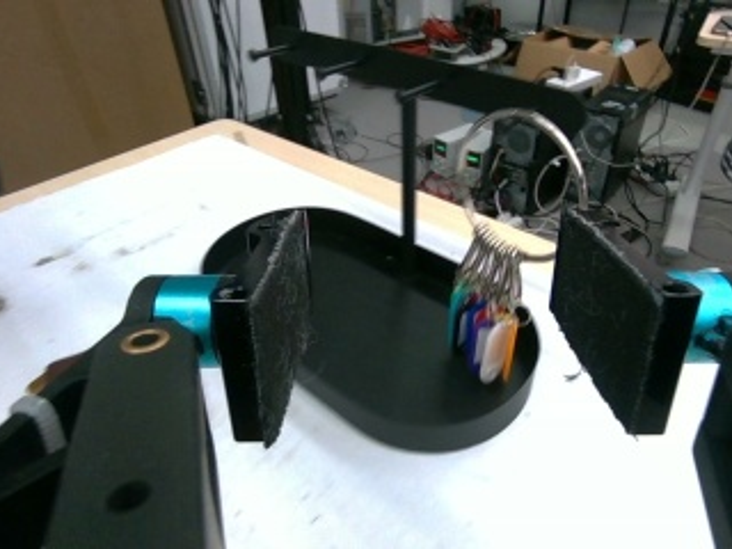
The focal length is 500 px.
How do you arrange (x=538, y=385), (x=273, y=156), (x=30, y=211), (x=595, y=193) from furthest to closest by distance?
(x=595, y=193), (x=273, y=156), (x=30, y=211), (x=538, y=385)

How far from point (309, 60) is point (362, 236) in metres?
0.164

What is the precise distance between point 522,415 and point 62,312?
1.245ft

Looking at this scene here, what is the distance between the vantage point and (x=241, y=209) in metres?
0.552

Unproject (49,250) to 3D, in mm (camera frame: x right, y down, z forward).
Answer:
(-313, -24, 508)

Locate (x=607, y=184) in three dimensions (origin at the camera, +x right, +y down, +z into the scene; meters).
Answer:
(0.826, -0.309, 1.650)

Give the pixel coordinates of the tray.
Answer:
(412, 422)

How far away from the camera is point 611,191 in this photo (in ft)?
5.655

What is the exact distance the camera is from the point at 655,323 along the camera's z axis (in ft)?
0.239

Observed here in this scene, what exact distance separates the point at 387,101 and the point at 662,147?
1.323 meters

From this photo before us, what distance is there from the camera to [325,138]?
228.3 cm

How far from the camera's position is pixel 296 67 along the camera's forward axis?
144.4cm

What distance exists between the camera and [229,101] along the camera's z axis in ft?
4.315

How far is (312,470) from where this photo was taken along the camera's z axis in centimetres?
30.2

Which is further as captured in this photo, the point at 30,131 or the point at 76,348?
the point at 30,131

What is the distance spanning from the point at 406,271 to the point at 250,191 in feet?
0.799

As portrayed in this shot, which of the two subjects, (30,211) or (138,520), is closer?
(138,520)

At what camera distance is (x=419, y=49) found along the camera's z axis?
2704mm
